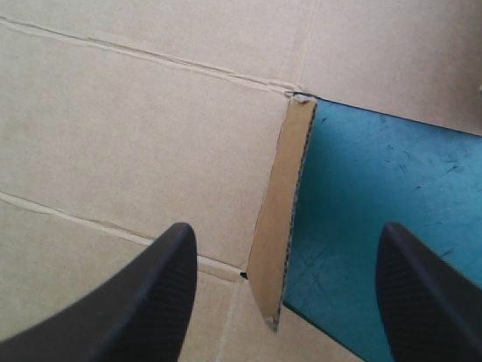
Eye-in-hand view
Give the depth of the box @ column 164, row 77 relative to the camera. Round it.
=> 0.24 metres.
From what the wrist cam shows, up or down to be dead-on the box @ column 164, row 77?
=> Up.
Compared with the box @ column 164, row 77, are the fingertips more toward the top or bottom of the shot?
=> Bottom.
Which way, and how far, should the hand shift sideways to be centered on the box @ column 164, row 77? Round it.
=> Left by 0.07 metres.
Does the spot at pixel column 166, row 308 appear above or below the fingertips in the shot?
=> Below.
